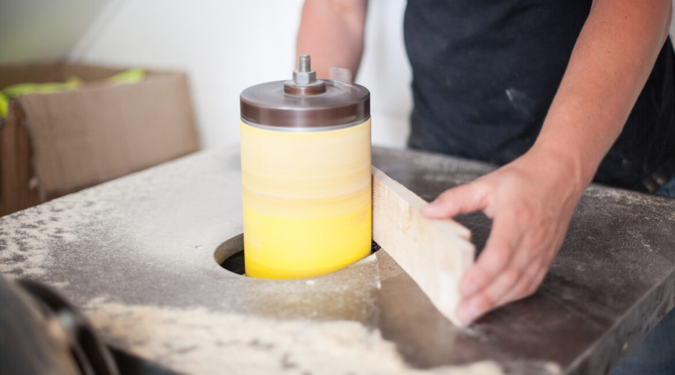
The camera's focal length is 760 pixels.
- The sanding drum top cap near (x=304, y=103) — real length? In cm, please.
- 10.9cm
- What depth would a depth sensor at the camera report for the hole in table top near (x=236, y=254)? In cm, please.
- 79.2cm
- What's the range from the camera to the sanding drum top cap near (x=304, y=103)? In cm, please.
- 62.7cm
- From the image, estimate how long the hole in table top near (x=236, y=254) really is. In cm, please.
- 17.0cm
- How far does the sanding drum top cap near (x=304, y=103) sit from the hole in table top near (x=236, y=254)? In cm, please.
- 23.0cm
